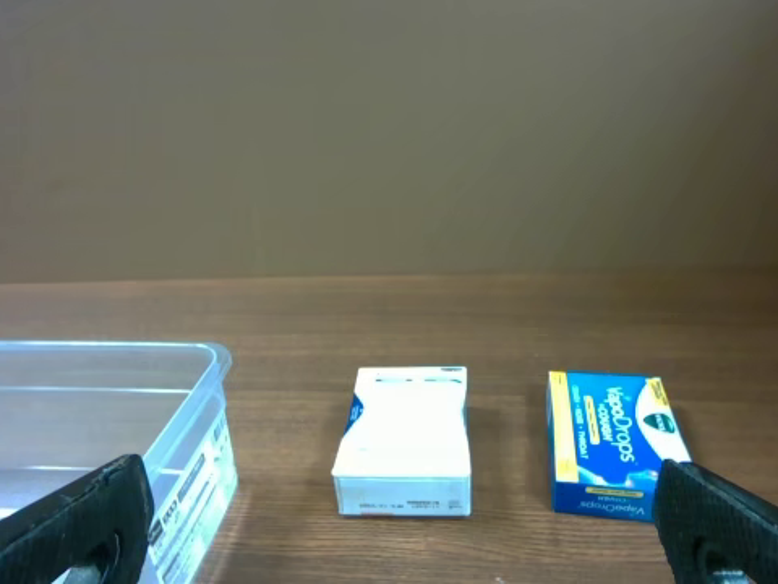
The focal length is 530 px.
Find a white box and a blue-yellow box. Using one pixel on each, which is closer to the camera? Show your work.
White box: pixel (401, 471), depth: about 29.8 cm
Blue-yellow box: pixel (613, 432), depth: about 33.2 cm
Comparison: 29.8 < 33.2
Closer to the camera: white box
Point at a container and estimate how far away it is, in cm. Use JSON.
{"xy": [26, 411], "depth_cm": 34.6}
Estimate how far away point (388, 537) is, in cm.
30.3
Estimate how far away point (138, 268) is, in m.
0.64
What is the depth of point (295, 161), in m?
0.58
